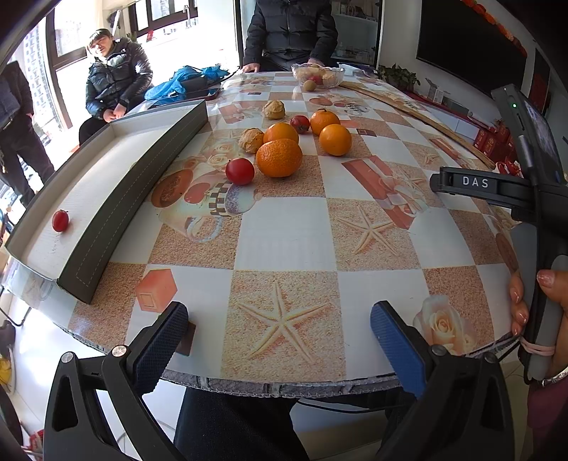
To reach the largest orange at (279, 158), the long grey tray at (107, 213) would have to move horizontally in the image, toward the right.
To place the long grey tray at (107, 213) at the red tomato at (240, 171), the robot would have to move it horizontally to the right in the image.
